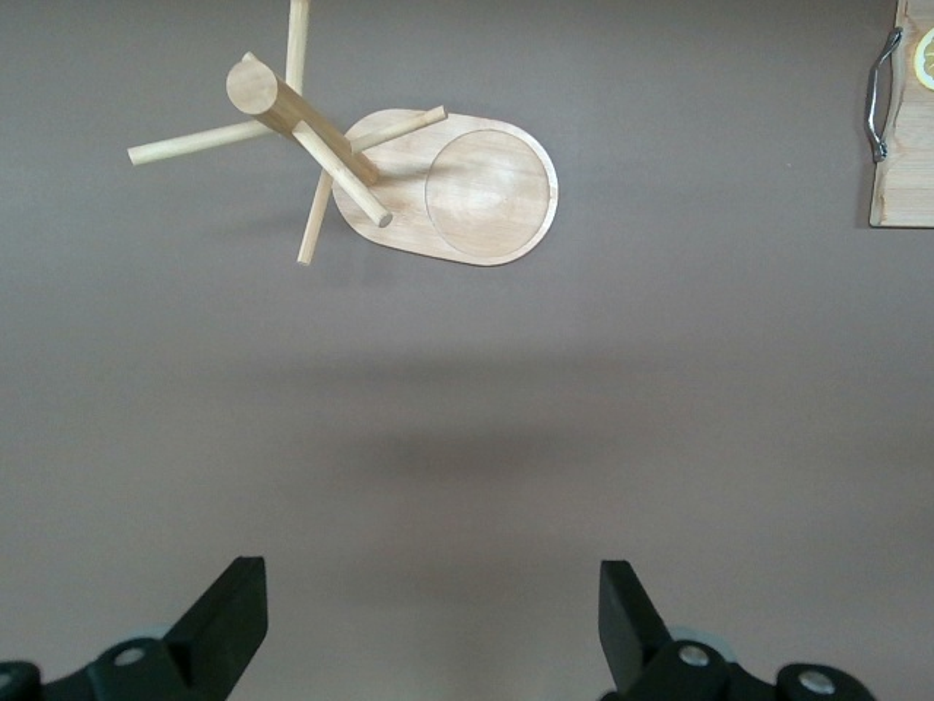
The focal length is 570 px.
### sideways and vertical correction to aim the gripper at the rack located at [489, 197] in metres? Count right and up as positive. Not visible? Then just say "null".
0.027, 0.182

